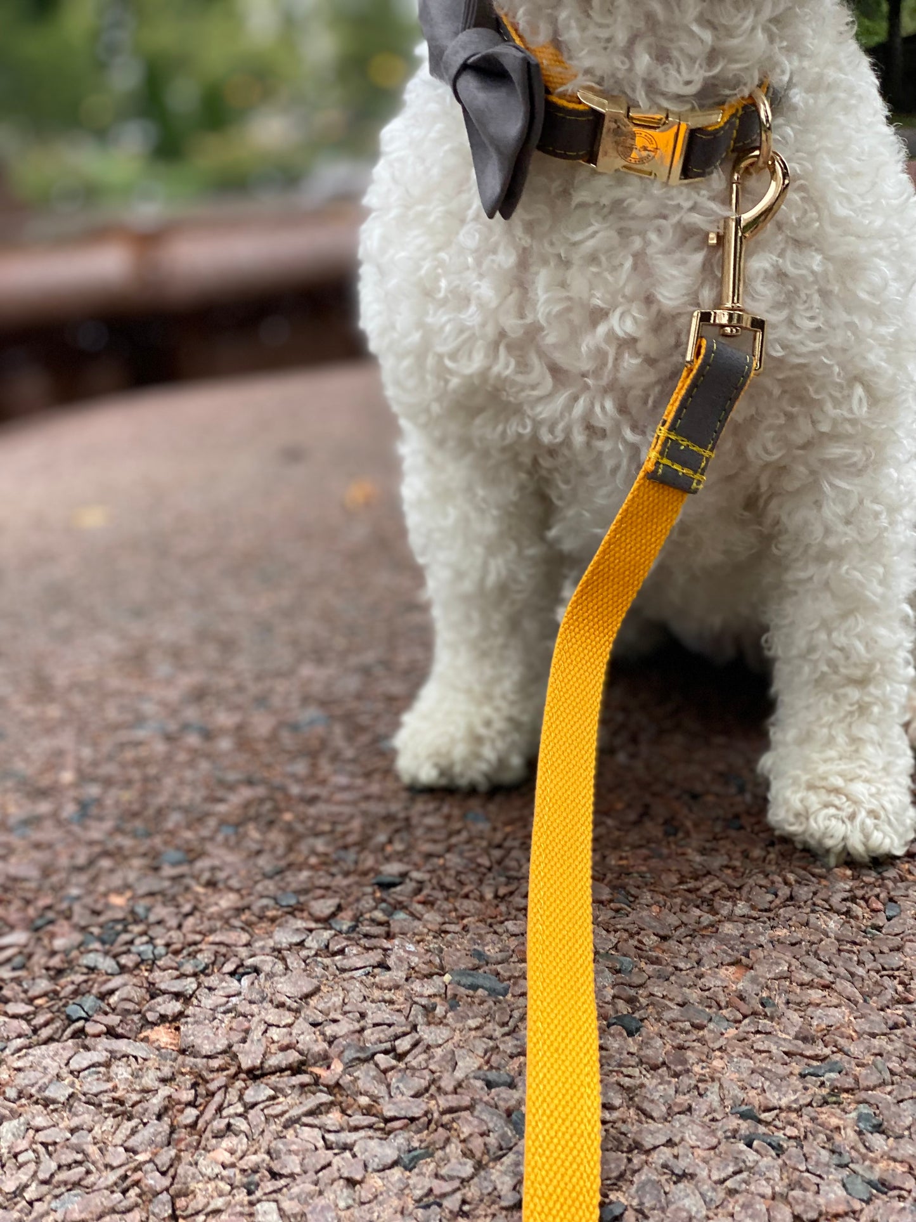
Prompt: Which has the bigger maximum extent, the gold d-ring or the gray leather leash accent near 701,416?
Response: Of the gold d-ring and the gray leather leash accent near 701,416, the bigger one in real life is the gray leather leash accent.

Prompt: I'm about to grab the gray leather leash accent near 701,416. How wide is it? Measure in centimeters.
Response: In reality, the gray leather leash accent near 701,416 is 1.6 cm wide.

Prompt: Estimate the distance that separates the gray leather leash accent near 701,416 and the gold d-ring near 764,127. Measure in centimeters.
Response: The distance from the gray leather leash accent near 701,416 to the gold d-ring near 764,127 is 9.4 cm.

